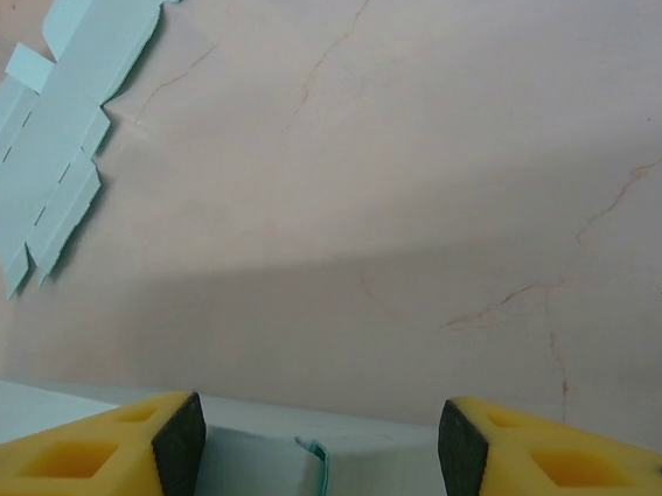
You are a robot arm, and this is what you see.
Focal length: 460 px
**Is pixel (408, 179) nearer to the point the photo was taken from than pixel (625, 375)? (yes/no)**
no

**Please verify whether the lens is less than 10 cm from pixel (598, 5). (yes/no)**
no

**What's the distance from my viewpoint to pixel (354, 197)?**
about 21.8 cm

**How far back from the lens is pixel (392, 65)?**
about 22.7 cm

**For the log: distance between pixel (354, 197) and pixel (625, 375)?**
about 12.7 cm

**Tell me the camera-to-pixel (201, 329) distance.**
about 24.9 cm

